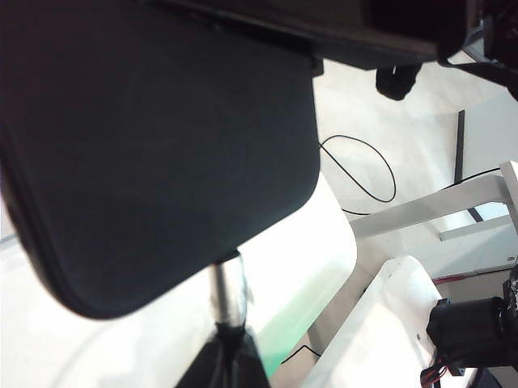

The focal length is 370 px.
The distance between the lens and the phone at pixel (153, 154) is eight centimetres.
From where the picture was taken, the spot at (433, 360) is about thirty-six centimetres away.
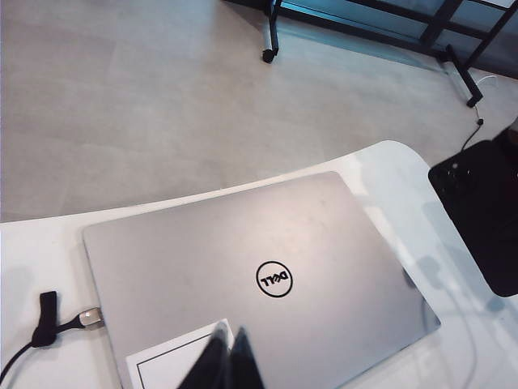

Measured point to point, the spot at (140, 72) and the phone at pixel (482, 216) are one hundred forty-eight centimetres apart.
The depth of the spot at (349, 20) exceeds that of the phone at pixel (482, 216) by one hundred eighty-five centimetres.
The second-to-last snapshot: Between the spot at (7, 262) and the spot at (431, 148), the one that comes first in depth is the spot at (7, 262).
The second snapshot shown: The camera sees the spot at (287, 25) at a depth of two hundred fifteen centimetres.
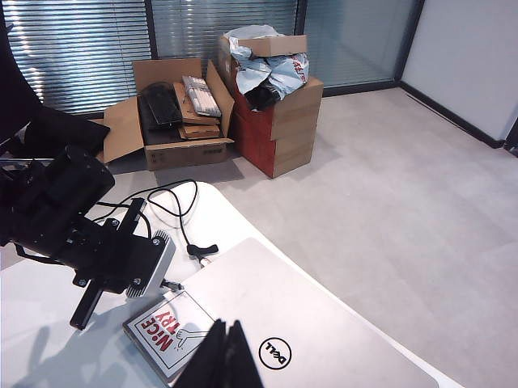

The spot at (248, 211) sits one hundred sixty-seven centimetres from the camera.
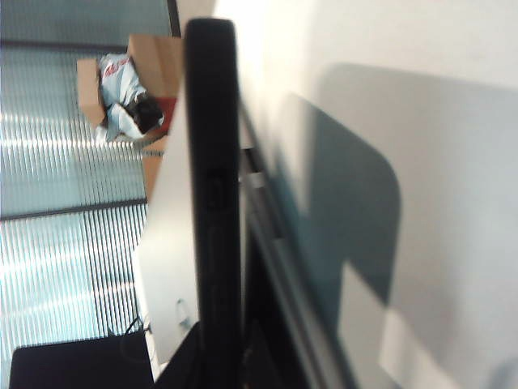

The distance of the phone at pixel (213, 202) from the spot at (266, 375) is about four centimetres.
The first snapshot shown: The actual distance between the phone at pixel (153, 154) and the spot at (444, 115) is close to three hundred forty-nine centimetres.
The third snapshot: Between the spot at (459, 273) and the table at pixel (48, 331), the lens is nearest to the table at pixel (48, 331).
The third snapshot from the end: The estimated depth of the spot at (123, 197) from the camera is one hundred eighteen centimetres.
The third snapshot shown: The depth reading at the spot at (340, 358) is forty-five centimetres.
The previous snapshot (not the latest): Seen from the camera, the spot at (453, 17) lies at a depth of two hundred thirty-three centimetres.
